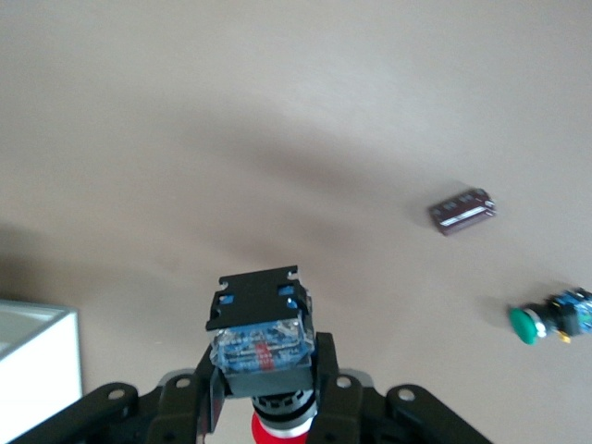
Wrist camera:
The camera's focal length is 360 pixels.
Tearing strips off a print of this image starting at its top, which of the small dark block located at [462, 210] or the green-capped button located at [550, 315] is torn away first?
the small dark block

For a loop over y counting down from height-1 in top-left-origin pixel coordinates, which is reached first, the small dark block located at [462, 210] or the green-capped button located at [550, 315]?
the green-capped button

